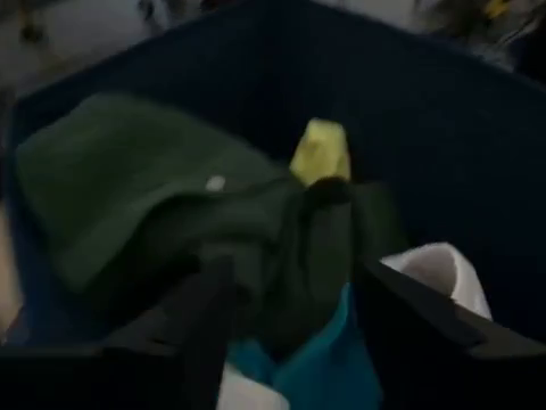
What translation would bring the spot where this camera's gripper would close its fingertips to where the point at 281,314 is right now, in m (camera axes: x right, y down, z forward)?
(-0.001, 0.050, 0.122)

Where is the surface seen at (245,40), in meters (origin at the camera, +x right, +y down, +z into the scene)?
(-0.028, -0.162, 0.362)

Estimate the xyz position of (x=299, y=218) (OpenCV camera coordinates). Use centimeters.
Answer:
(1.9, 0.9, 26.7)

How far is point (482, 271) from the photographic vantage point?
32.4cm

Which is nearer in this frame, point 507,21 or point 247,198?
point 247,198

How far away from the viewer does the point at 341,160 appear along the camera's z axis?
379 millimetres

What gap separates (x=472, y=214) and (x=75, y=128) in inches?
12.23

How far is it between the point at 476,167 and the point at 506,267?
0.275 ft

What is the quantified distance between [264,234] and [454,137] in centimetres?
18.1

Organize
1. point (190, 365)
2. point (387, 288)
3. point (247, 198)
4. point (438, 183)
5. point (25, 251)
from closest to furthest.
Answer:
1. point (190, 365)
2. point (387, 288)
3. point (25, 251)
4. point (247, 198)
5. point (438, 183)

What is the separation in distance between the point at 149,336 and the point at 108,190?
18.7 cm

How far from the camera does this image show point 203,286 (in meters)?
0.081

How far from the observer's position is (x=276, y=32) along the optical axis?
375 millimetres

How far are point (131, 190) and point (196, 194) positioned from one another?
4.3 cm

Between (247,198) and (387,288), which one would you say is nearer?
(387,288)

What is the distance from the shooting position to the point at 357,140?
38.0 centimetres

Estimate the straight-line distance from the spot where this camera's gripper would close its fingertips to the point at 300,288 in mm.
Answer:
132

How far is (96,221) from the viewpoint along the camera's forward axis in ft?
0.707

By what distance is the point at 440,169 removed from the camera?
1.056 ft

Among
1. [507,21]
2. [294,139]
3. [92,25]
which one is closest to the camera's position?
[294,139]

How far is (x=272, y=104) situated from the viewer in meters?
0.419

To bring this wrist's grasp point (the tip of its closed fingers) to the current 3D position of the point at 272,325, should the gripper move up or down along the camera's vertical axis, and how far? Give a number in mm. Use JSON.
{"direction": "down", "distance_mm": 56}

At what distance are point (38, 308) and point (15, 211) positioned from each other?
0.220 feet

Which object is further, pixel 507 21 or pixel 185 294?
pixel 507 21

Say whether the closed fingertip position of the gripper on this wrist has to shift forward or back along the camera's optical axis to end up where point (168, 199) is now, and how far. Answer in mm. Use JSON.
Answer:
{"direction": "forward", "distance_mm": 106}

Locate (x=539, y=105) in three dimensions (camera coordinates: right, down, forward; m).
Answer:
(0.173, -0.065, 0.245)

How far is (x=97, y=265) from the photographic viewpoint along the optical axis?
20.1 cm
